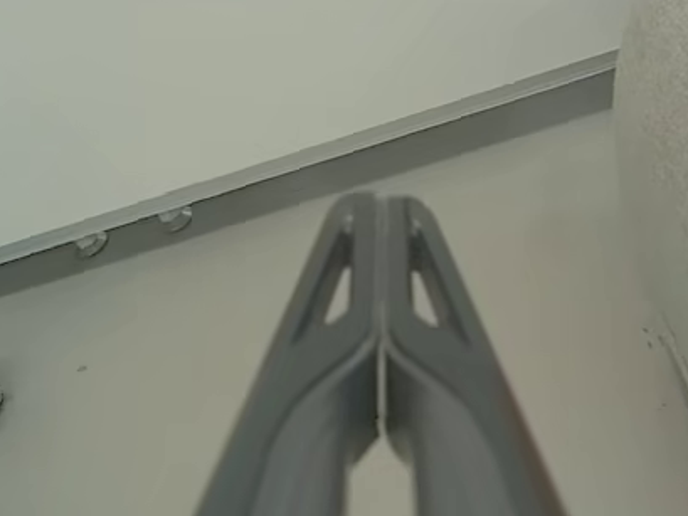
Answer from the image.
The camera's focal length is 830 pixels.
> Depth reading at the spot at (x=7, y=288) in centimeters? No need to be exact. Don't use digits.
Ninety-eight centimetres
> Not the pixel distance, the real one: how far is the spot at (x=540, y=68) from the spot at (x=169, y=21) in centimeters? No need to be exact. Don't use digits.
Thirty-four centimetres
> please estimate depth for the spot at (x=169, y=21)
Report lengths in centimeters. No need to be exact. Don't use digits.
Seventy centimetres
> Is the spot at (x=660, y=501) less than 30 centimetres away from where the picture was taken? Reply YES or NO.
NO
